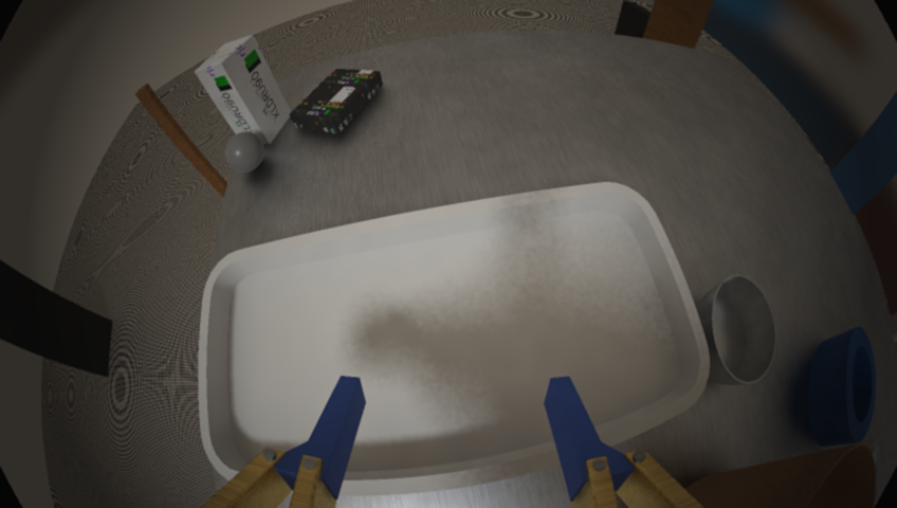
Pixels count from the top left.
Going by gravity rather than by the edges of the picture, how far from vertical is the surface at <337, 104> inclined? About 89 degrees.
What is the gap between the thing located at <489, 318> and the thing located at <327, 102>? About 125 mm.
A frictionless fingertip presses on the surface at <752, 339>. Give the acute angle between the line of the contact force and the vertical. About 79 degrees.
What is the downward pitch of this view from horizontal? About 64 degrees.
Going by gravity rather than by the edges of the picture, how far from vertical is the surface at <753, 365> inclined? About 7 degrees.
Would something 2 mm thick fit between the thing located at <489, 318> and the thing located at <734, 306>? Yep.
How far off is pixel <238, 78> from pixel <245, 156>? About 73 mm.
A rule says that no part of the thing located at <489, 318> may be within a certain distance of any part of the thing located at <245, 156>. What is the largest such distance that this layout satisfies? About 101 mm.
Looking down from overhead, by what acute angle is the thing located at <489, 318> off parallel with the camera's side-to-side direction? About 10 degrees.
